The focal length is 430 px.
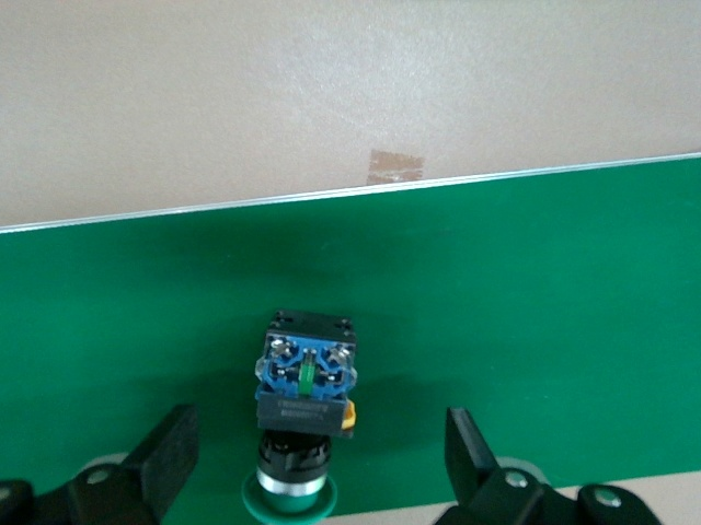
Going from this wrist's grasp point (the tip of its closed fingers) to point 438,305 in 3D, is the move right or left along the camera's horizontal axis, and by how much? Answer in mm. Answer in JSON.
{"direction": "right", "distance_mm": 46}

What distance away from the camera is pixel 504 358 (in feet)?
0.60

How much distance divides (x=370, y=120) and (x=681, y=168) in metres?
0.14

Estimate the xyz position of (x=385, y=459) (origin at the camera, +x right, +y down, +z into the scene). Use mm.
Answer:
(14, 89, 192)

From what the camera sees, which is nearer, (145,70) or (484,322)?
(484,322)

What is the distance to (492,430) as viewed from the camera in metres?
0.19

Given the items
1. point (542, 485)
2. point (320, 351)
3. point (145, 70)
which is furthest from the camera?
point (145, 70)

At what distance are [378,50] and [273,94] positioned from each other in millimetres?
58

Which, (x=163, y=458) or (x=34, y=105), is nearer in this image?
(x=163, y=458)

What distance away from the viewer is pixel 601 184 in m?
0.17

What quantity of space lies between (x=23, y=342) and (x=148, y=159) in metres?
0.10

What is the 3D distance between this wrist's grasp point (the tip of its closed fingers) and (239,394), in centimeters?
4.2

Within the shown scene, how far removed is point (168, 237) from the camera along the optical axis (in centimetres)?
16.4

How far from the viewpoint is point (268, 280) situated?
170mm

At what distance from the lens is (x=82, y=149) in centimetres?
22.1

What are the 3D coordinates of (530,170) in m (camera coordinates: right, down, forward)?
(0.098, -0.052, 0.233)

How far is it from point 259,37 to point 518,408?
0.22 meters

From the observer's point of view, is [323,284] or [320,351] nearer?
[320,351]

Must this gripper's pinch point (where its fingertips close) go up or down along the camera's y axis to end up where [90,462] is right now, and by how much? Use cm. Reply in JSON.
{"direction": "down", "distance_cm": 2.8}

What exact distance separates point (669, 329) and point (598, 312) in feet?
0.11

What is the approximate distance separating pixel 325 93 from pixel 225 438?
6.86 inches

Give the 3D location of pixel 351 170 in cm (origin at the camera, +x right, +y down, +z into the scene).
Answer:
(-0.1, -5.1, 22.9)

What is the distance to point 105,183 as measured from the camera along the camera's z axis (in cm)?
22.5

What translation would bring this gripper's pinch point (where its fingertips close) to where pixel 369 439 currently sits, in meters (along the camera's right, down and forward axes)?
(0.018, 0.019, 0.026)

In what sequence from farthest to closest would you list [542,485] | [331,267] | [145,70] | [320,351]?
[145,70] → [331,267] → [320,351] → [542,485]

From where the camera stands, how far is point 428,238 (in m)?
0.17

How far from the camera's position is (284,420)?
5.56 inches
